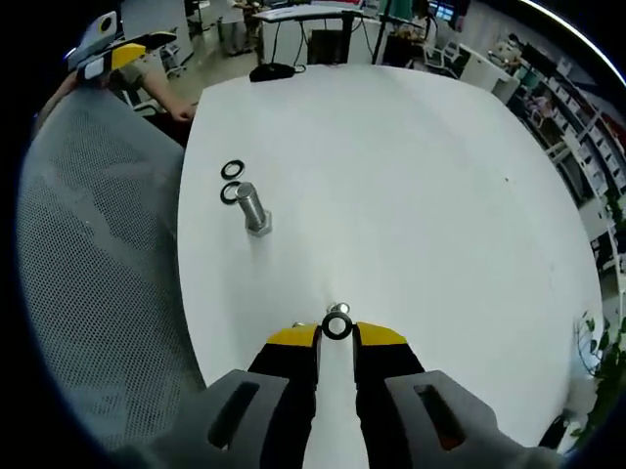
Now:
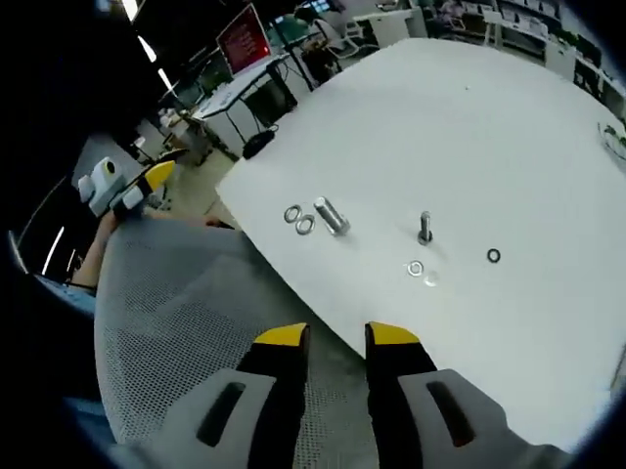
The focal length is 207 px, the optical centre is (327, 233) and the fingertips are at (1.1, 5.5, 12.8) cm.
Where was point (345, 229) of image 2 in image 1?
[264, 231]
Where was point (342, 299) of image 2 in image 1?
[209, 304]
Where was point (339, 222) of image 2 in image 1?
[260, 220]
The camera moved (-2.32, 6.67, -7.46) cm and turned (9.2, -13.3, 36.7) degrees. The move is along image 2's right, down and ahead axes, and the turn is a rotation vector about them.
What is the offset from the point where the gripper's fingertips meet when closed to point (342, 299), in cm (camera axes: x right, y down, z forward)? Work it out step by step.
Match in image 1: (209, 304)
Lens distortion: too large to triangulate
Estimated depth: about 25.9 cm
Right of the camera: about 1.9 cm
Down from the camera: about 8.7 cm
From the fingertips = (right, down, depth) - fingertips = (1.9, 8.7, 25.9) - (1.1, 5.5, 12.8) = (0.8, 3.2, 13.1) cm
Would closing now pinch that exact spot? no
